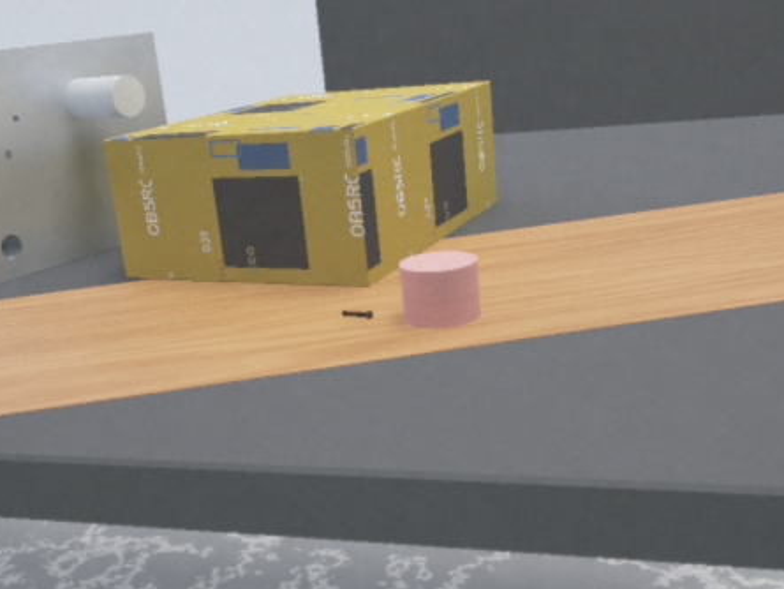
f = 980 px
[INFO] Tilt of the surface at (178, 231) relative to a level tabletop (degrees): 90
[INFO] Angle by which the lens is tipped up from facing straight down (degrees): 74
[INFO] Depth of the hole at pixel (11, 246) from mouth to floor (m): 0.02
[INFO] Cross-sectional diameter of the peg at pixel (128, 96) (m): 0.03
